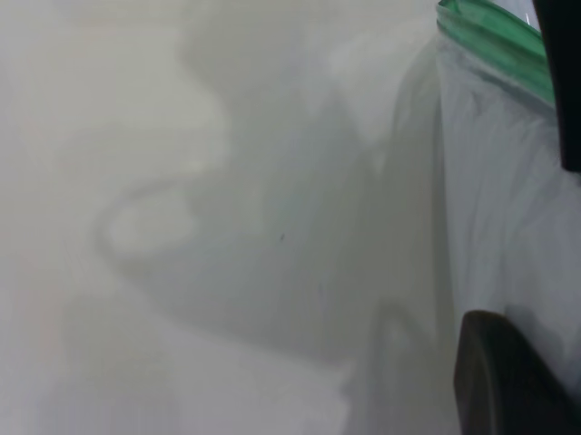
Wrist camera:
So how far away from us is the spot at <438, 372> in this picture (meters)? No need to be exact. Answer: 0.25m
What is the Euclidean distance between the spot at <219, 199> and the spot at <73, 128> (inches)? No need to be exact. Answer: 4in
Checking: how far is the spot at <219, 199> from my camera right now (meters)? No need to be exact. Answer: 0.28m
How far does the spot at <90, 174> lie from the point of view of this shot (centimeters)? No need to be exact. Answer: 29cm
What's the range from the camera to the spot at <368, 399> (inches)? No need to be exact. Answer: 9in
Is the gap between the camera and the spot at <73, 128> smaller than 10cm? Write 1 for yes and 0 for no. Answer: 0
